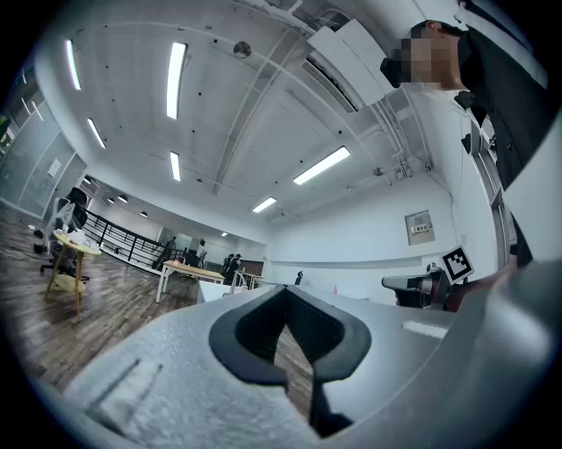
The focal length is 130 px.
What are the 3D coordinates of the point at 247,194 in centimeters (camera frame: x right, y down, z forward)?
(-121.9, -91.5, 443.4)

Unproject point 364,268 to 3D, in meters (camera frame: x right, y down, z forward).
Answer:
(1.659, 0.975, 2.330)

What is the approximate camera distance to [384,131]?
1489mm

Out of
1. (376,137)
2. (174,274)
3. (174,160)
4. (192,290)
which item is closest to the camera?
(376,137)

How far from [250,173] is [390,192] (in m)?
3.42

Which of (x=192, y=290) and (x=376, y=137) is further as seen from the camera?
(x=192, y=290)

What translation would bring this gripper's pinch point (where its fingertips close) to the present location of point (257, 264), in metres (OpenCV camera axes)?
(-1.161, 1.994, 5.820)

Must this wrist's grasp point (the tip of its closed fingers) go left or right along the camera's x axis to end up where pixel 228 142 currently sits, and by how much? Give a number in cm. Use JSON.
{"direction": "left", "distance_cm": 118.7}

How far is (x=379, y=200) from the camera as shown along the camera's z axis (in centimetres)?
243.0

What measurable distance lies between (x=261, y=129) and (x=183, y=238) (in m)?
5.22

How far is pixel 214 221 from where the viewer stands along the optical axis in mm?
4552

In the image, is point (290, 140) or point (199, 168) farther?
point (199, 168)

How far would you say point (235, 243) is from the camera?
6.07 meters

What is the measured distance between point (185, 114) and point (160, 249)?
5.14 metres

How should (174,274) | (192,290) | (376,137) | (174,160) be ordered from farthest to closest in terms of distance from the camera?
(174,274)
(192,290)
(174,160)
(376,137)

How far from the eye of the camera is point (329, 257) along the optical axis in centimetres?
308.6

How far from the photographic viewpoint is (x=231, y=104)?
1.88m

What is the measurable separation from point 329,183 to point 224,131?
2.76m

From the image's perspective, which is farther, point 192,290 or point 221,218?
point 221,218

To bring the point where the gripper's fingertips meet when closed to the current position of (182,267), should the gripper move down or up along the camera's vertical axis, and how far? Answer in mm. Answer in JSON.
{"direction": "down", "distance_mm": 816}

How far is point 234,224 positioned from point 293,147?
3.61 metres

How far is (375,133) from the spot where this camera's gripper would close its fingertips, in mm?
2567

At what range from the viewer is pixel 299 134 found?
2236mm

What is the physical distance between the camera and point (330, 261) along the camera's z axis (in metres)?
3.03

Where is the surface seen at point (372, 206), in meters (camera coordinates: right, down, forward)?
(1.956, -0.307, 2.538)

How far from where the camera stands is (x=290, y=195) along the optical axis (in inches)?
158.67

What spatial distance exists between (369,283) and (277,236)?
3775 mm
